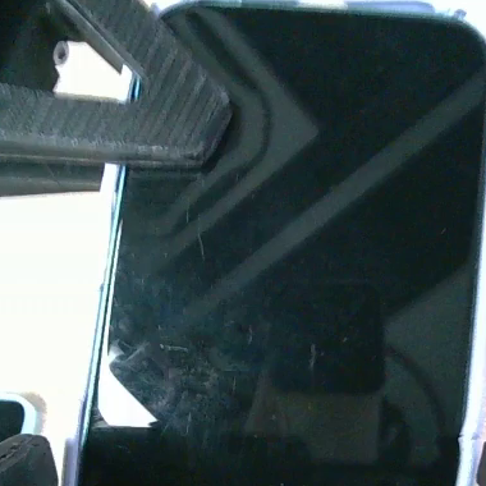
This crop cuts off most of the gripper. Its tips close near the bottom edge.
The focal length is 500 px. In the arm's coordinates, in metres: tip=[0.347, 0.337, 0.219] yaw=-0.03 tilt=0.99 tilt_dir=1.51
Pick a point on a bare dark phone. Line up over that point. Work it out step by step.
Bare dark phone: at (297, 275)
Going straight down, the gripper lands at: (265, 465)
Error right in the picture ~ 0.005 m
Error up in the picture ~ 0.030 m
Picture right, in the arm's axes = (cos(yaw), sin(yaw)) = (cos(-0.03), sin(-0.03)) = (1.000, -0.030)
Picture up, in the arm's axes = (-sin(yaw), cos(yaw)) = (0.030, 1.000)
Move = error right * picture right + error up * picture up = 0.005 * (1.000, -0.030) + 0.030 * (0.030, 1.000) = (0.006, 0.030) m
Goal = tip + move = (0.347, 0.337) + (0.006, 0.030) = (0.353, 0.367) m
Length of the move = sqrt(0.006**2 + 0.030**2) = 0.031 m
Lined up already (within 0.02 m)? 0.031 >= 0.02, so no
